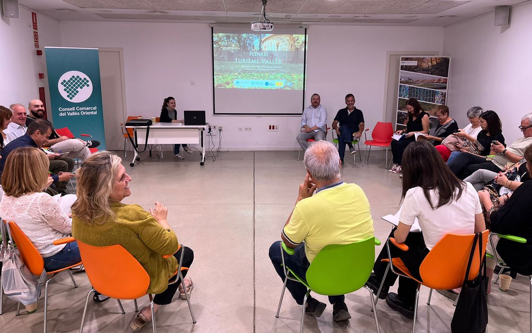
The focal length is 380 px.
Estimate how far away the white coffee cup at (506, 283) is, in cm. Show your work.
Edges: (504, 274), (504, 291)
Real size ~ 13.1 cm
Size in the image = 291 - 274 = 17 px
Depth = focal length * real size / size in the image = 380 * 13.1 / 17 = 292.8 cm
